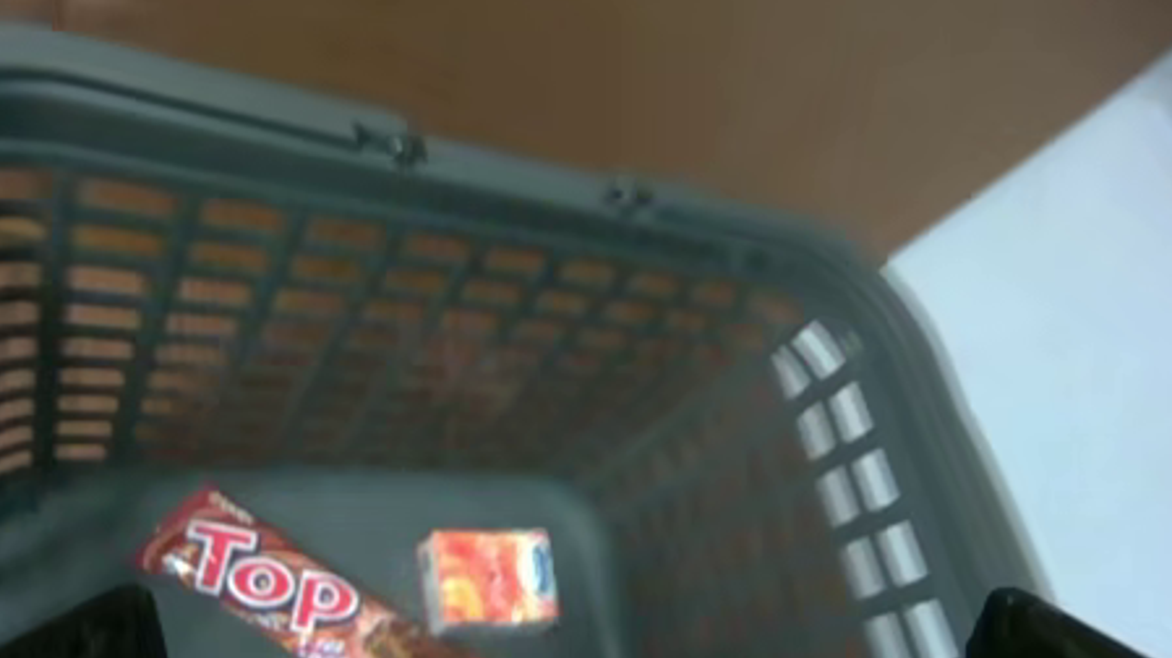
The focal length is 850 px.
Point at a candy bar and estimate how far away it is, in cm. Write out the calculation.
Position in the image: (231, 557)
Opposite edges: (289, 649), (337, 575)
Apparent span = √((337 − 289)² + (649 − 575)²) = 88 px
Actual span ≈ 4.1 cm
Distance = focal length × actual span / apparent span = 850 × 4.1 / 88 = 39.6 cm
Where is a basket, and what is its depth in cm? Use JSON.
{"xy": [121, 272], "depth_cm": 29.3}
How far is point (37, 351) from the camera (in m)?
0.323
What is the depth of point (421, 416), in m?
0.439
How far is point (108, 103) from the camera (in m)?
0.234
